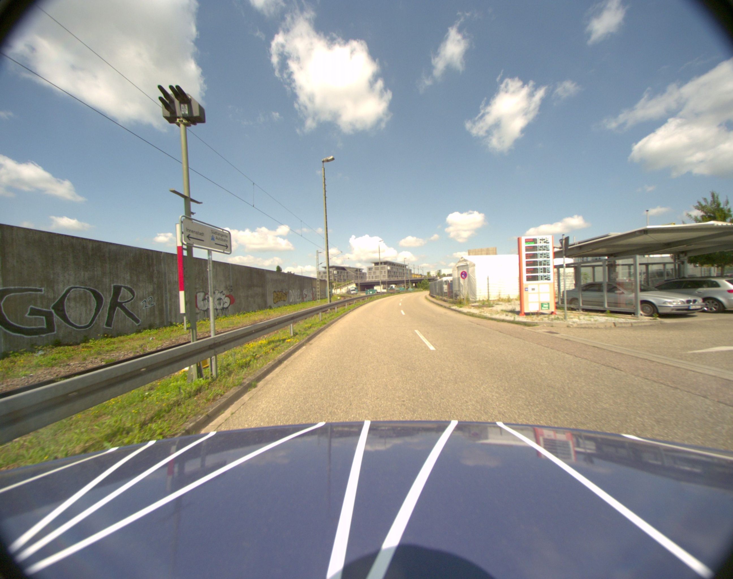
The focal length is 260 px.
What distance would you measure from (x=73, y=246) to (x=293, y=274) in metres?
23.8

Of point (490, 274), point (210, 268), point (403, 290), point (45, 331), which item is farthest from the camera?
point (403, 290)

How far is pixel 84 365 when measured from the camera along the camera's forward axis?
23.6 feet

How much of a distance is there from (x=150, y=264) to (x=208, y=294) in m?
4.41

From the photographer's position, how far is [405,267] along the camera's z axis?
74.9 metres

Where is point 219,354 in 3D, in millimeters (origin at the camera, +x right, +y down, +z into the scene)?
(-2487, 1042, 4303)

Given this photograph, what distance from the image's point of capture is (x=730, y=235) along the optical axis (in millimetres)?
9962

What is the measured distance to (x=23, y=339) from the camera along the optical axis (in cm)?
815

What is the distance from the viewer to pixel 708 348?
624cm

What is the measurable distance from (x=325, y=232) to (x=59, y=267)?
1167 cm

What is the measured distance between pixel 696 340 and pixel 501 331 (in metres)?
4.68

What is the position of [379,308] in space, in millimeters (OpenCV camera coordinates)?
(1038, 1350, 22314)

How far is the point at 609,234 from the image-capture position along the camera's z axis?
90.0 feet

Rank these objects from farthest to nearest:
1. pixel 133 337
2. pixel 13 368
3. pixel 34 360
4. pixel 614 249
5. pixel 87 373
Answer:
pixel 614 249, pixel 133 337, pixel 34 360, pixel 13 368, pixel 87 373

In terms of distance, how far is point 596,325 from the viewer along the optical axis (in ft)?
29.6

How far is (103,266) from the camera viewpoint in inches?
416

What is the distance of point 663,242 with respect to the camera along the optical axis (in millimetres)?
11245

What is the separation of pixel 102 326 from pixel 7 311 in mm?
2740

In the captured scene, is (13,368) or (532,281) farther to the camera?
(532,281)

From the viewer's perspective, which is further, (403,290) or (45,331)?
(403,290)

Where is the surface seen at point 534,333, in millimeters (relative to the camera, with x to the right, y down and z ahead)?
(5804, 1424, 8997)

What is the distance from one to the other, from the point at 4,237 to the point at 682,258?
29.9 metres
